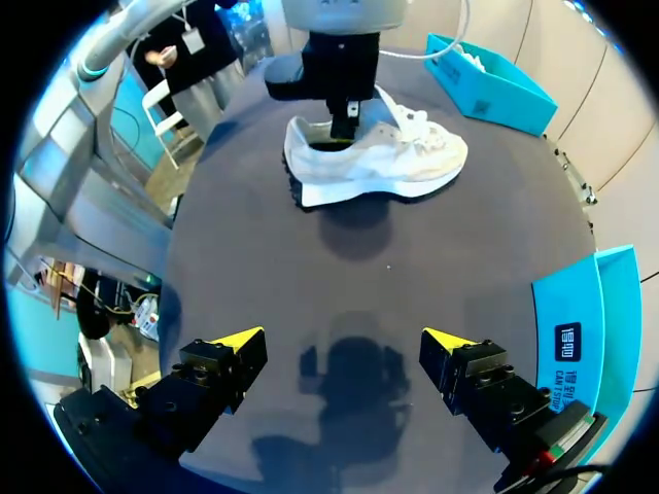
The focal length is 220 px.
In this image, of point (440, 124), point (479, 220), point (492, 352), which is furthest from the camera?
point (440, 124)

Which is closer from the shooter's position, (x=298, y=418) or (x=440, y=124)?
(x=298, y=418)

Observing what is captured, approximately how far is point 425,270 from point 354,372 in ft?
0.53

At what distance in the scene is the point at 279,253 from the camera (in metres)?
0.30

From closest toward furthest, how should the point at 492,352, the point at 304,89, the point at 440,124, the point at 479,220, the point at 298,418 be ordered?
the point at 492,352 → the point at 304,89 → the point at 298,418 → the point at 479,220 → the point at 440,124

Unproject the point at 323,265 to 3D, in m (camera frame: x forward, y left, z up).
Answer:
(0.290, 0.027, -0.016)

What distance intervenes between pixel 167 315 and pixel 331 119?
0.50 metres

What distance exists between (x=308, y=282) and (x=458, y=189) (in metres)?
0.28

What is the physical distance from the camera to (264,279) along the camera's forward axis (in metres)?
0.29

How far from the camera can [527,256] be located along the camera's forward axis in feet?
0.89

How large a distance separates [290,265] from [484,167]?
39.6 centimetres

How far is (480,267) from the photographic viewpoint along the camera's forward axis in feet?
0.90

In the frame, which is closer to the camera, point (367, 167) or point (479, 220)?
point (367, 167)

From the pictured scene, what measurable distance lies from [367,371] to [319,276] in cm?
13.8

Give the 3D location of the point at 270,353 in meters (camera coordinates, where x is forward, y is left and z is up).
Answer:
(0.253, 0.097, -0.132)

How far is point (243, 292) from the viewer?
0.28 m

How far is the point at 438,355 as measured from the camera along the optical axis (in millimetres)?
93

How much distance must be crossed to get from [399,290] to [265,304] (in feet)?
0.59

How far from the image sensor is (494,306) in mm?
252

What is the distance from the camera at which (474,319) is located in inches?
9.82

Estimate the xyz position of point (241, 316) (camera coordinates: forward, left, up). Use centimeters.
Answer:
(27.2, 14.4, -8.9)

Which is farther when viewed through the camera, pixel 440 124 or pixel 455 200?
pixel 440 124

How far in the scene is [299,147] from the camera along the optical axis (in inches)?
9.15
